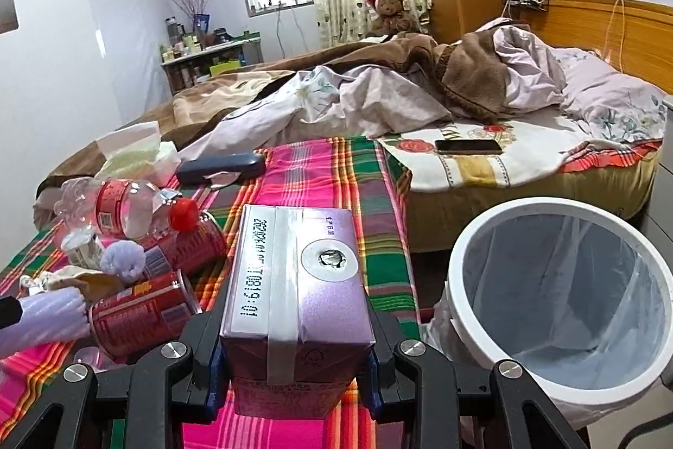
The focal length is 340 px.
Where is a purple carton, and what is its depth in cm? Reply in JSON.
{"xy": [296, 334], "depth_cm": 7.2}
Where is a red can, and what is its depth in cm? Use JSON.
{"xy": [148, 314], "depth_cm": 22.5}
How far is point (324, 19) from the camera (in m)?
2.347
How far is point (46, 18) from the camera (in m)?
1.251
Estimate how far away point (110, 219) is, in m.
0.274
